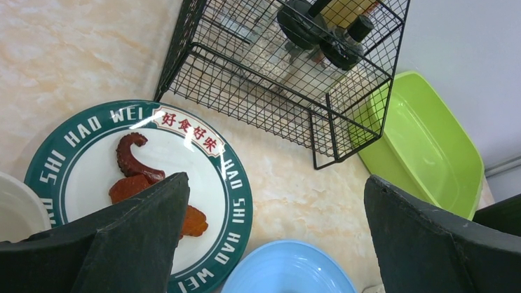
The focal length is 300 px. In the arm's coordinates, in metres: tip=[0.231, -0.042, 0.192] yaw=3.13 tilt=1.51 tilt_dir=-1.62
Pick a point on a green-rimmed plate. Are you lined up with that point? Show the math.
Green-rimmed plate: at (73, 172)
Spot straight below the gripper: (156, 263)
Offset right in the picture: about -0.090 m
Offset up in the picture: about 0.058 m
Picture right, in the arm's axes = (cos(yaw), sin(yaw)) = (cos(3.13), sin(3.13)) = (-1.000, 0.012)
Picture up, in the arm's axes = (-sin(yaw), cos(yaw)) = (-0.012, -1.000)
Move = offset right * picture right + offset up * picture up = -0.090 * (-1.000, 0.012) + 0.058 * (-0.012, -1.000) = (0.089, -0.059) m
Target = tip + move = (0.231, -0.042) + (0.089, -0.059) = (0.320, -0.101) m
Length of the move = sqrt(0.089^2 + (-0.059)^2) = 0.107 m
Lined up (within 0.02 m)? 0.107 >= 0.02, so no
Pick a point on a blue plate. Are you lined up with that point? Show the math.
Blue plate: at (287, 268)
Spot straight below the gripper: (156, 263)
Offset right in the picture: about 0.138 m
Offset up in the picture: about 0.014 m
Picture right, in the arm's axes = (cos(yaw), sin(yaw)) = (cos(3.13), sin(3.13)) = (-1.000, 0.012)
Picture up, in the arm's axes = (-sin(yaw), cos(yaw)) = (-0.012, -1.000)
Move = offset right * picture right + offset up * picture up = 0.138 * (-1.000, 0.012) + 0.014 * (-0.012, -1.000) = (-0.138, -0.012) m
Target = tip + move = (0.231, -0.042) + (-0.138, -0.012) = (0.093, -0.054) m
Length of the move = sqrt((-0.138)^2 + (-0.012)^2) = 0.139 m
Lined up (within 0.02 m)? 0.139 >= 0.02, so no
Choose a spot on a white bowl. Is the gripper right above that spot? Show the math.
White bowl: at (9, 214)
Spot straight below the gripper: (156, 263)
Offset right in the picture: about -0.109 m
Offset up in the picture: about -0.001 m
Picture right, in the arm's axes = (cos(yaw), sin(yaw)) = (cos(3.13), sin(3.13)) = (-1.000, 0.012)
Picture up, in the arm's axes = (-sin(yaw), cos(yaw)) = (-0.012, -1.000)
Move = offset right * picture right + offset up * picture up = -0.109 * (-1.000, 0.012) + (-0.001) * (-0.012, -1.000) = (0.109, 0.000) m
Target = tip + move = (0.231, -0.042) + (0.109, 0.000) = (0.340, -0.042) m
Length of the move = sqrt(0.109^2 + 0.000^2) = 0.109 m
Lined up (within 0.02 m)? 0.109 >= 0.02, so no
